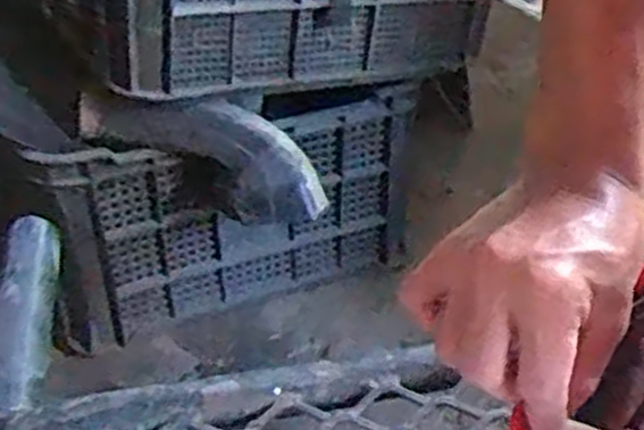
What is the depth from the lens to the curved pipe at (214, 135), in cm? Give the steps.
Edges: (81, 93), (317, 218)
True size across the view ~ 30.3 cm
Apparent size = sqrt((317 - 81)**2 + (218 - 93)**2) = 267 px
Focal length ~ 860 px
Depth = focal length * true size / apparent size = 860 * 30.3 / 267 = 97.6 cm
